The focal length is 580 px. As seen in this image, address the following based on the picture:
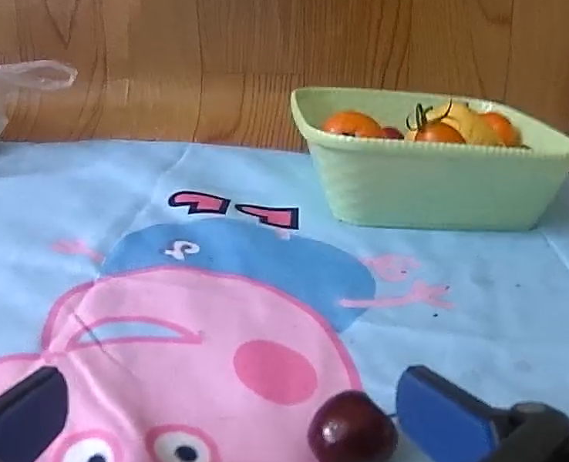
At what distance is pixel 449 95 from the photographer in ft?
1.571

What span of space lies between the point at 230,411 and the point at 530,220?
0.228 m

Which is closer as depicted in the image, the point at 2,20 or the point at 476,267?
the point at 476,267

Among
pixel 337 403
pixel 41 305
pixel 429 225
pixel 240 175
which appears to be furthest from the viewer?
pixel 240 175

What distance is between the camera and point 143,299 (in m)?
0.243

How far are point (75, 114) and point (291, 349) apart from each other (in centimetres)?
36.2

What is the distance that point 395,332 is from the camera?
0.229 m

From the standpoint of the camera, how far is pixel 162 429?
17.6 centimetres

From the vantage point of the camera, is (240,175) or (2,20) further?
(2,20)

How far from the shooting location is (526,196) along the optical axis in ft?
1.016

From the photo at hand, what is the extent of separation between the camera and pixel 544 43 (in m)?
0.447

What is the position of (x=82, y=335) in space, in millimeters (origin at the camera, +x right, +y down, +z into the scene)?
(-80, 42, 216)

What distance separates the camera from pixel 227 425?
17.9 cm

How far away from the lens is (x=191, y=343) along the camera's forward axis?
218mm

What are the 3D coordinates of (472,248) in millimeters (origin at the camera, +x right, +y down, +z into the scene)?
(102, 9, 300)

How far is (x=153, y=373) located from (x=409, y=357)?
0.318ft

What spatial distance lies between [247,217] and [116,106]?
234 millimetres

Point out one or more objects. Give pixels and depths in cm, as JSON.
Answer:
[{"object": "tabletop", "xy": [496, 297], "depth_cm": 25.5}]
